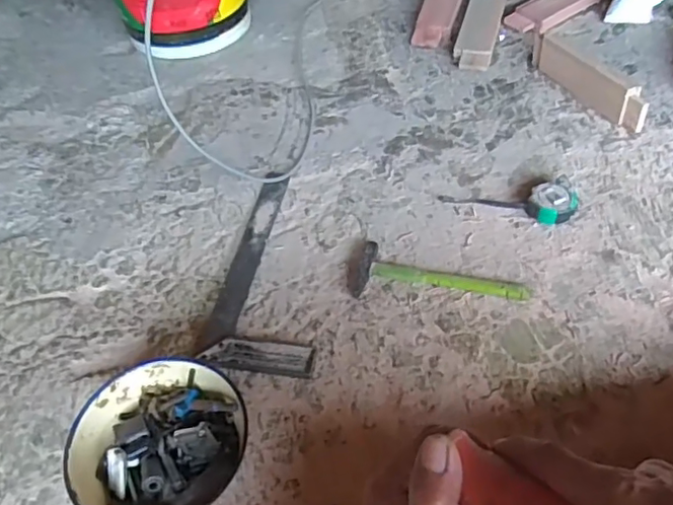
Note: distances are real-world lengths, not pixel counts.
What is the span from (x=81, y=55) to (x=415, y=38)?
71.7 cm

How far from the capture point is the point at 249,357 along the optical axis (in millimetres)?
789

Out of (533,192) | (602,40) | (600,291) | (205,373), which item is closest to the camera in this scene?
(205,373)

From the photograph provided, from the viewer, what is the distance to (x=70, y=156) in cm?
111.5

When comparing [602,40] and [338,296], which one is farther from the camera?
[602,40]

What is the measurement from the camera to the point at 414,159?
3.266 feet

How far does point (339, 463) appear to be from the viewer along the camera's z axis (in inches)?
27.78

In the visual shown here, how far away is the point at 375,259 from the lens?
34.55 inches

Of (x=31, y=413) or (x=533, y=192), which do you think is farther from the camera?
(x=533, y=192)

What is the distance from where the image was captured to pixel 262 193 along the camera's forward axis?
3.242ft

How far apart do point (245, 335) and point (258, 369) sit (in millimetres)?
56

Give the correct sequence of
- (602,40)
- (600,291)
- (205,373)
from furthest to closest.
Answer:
(602,40), (600,291), (205,373)

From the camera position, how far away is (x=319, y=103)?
1123mm

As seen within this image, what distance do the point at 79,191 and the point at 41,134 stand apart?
0.696ft

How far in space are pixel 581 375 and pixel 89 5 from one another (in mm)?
1375

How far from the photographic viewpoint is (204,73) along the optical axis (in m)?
1.244

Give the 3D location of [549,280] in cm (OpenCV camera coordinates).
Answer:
(29.5, 3.8, 81.8)

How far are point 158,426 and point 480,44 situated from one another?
2.960 feet

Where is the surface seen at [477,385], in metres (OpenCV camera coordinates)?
(0.175, 0.164, 0.740)

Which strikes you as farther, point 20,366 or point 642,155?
point 642,155

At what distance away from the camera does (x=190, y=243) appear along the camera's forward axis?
943mm

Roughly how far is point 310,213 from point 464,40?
51.4 cm

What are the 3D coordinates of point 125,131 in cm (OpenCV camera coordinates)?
(-39.3, -22.7, 115.1)
